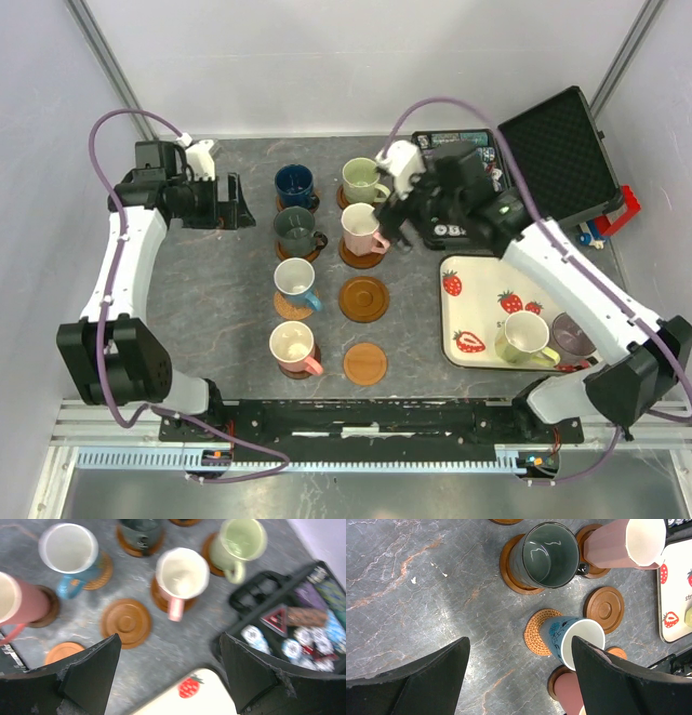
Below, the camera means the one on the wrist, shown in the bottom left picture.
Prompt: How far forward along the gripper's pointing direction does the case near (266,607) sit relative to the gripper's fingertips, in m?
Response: The case near (266,607): 0.174 m.

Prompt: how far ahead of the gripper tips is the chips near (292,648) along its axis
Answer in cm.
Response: About 10.4 cm.

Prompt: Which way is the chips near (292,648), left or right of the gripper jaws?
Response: My answer: right.

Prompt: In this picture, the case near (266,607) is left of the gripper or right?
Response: Confirmed: right.

